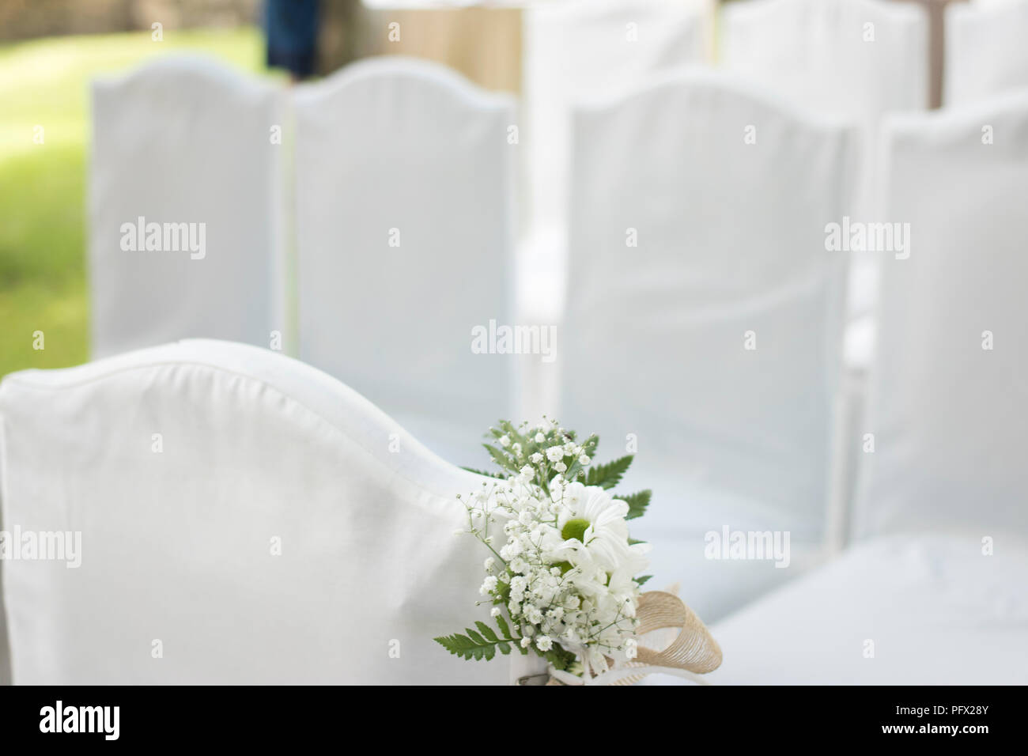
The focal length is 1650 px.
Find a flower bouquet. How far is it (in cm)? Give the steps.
Location: (568, 565)
Opposite edges: (490, 429), (636, 678)
Span in pixels = sqrt((636 - 490)^2 + (678 - 429)^2) = 289 px
Actual span: about 18.6 cm
Distance = focal length * actual span / span in pixels = 1650 * 18.6 / 289 = 106.2 cm
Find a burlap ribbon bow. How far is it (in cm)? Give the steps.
Location: (651, 640)
Opposite edges: (548, 683), (704, 628)
Span in pixels = sqrt((704 - 548)^2 + (683 - 628)^2) = 165 px
Actual span: about 11.6 cm
Distance = focal length * actual span / span in pixels = 1650 * 11.6 / 165 = 116.0 cm
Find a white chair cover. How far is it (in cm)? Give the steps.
Location: (706, 317)
Opposite edges: (694, 74), (723, 609)
Span in pixels = sqrt((723 - 694)^2 + (609 - 74)^2) = 536 px
Actual span: about 66.9 cm
Distance = focal length * actual span / span in pixels = 1650 * 66.9 / 536 = 205.9 cm
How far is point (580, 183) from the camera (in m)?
2.173
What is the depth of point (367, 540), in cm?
108.6
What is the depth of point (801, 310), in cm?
198.1
